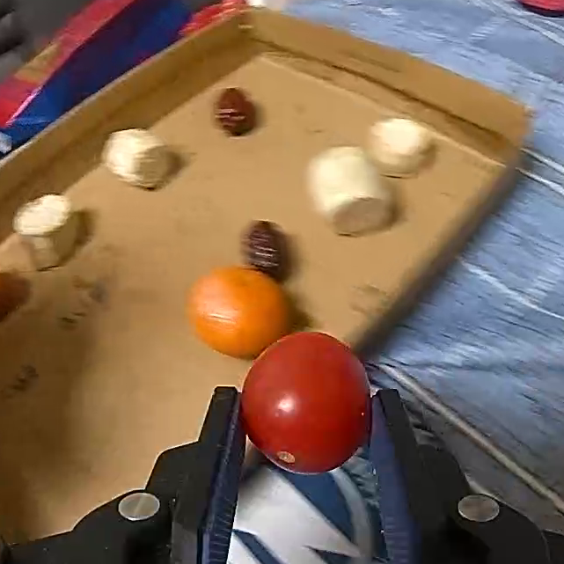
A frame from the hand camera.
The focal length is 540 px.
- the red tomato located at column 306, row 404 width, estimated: 2.7 cm
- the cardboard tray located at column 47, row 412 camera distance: 20.6 cm
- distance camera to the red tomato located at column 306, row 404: 10.7 cm
